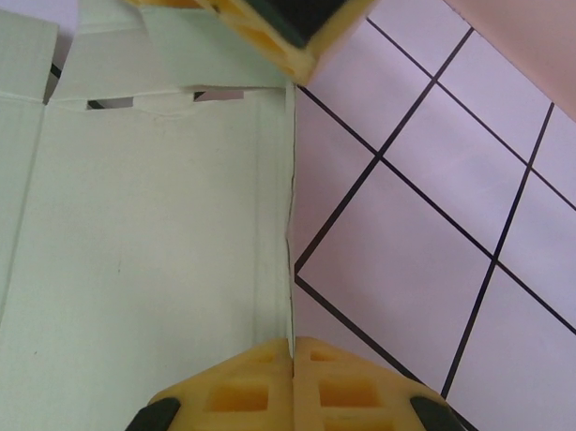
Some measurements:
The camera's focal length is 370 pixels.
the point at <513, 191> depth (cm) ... 26.9
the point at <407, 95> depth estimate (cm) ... 26.6
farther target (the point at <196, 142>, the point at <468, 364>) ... point at <468, 364>
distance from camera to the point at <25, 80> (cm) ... 15.8
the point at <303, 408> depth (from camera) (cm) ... 6.0
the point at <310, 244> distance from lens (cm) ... 19.1
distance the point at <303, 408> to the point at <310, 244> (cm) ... 13.3
